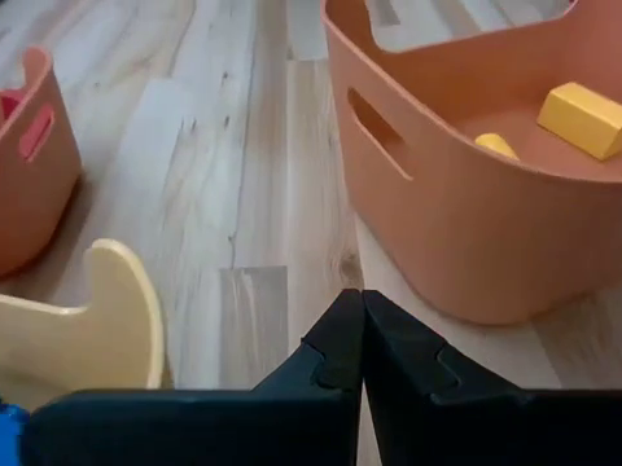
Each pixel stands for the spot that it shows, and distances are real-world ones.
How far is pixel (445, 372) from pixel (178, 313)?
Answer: approx. 188 millimetres
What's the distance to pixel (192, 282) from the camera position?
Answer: approx. 239 millimetres
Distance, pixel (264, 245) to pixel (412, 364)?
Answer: approx. 195 millimetres
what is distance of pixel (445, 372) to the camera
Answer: approx. 63 millimetres
